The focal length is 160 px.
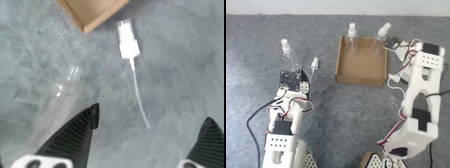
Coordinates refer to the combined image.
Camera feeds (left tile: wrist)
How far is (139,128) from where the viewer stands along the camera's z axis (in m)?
0.25

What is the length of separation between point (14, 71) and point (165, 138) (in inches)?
9.65

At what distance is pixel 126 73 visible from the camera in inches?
8.63

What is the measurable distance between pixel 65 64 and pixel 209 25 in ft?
0.67

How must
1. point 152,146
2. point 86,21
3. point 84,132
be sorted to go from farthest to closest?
1. point 152,146
2. point 86,21
3. point 84,132

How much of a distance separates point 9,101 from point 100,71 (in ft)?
0.42

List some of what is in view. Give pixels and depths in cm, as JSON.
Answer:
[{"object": "bare bottle", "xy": [58, 101], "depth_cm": 22.2}]

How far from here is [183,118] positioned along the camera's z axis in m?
0.25

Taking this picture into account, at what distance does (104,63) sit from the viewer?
21.2cm

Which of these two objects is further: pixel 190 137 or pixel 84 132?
pixel 190 137

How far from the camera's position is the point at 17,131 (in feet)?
0.76

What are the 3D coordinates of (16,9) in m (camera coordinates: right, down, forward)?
(-0.114, -0.086, 0.181)

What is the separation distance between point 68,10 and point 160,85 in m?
0.16

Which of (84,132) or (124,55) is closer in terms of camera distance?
(84,132)

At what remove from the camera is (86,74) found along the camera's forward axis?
214 mm

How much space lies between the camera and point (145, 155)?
0.27 meters

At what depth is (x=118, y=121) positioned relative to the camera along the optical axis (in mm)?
243

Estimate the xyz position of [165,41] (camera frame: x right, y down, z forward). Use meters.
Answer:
(0.069, -0.057, 0.214)
